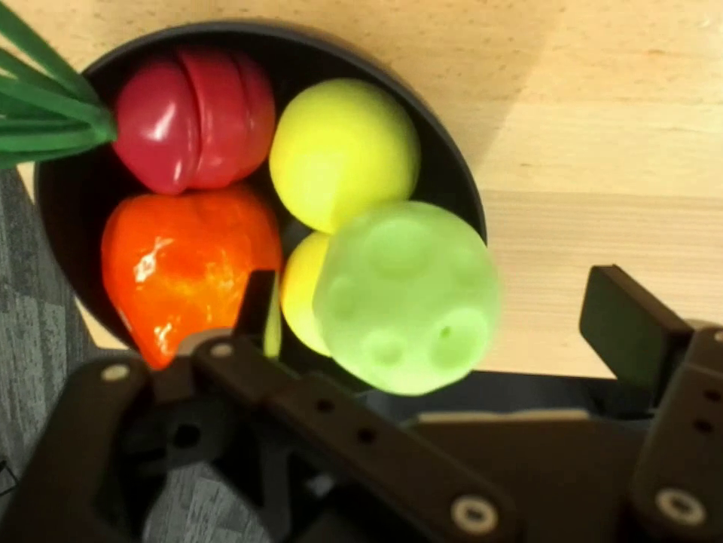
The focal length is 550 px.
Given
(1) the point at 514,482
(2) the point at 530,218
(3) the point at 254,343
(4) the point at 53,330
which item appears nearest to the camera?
(1) the point at 514,482

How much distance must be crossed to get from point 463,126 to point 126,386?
16.8 cm

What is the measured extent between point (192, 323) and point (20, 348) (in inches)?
62.19

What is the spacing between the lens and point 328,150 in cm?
17.4

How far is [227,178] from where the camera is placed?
0.194 m

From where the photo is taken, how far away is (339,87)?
0.179 meters

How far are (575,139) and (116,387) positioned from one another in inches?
7.52

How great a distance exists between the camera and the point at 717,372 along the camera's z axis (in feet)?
0.324

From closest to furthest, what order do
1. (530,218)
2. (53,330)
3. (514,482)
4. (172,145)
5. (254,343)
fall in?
(514,482), (254,343), (172,145), (530,218), (53,330)

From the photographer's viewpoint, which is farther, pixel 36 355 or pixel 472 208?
pixel 36 355

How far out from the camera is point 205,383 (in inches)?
4.20

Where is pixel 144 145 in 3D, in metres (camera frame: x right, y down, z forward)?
(-0.070, -0.041, 0.178)

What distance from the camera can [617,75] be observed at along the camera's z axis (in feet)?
0.675

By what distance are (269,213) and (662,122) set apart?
0.153 meters

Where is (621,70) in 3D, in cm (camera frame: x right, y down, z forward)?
(9.5, -7.3, 20.5)

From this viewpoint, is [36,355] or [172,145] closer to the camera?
[172,145]

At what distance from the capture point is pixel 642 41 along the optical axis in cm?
19.9

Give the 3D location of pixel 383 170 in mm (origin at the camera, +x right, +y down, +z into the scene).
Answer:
(7, -32, 178)

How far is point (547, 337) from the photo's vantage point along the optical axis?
27.7cm

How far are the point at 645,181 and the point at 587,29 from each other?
6.6 cm

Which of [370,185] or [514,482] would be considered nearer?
[514,482]

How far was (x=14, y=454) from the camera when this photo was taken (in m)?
1.792

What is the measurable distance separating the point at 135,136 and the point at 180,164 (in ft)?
0.055
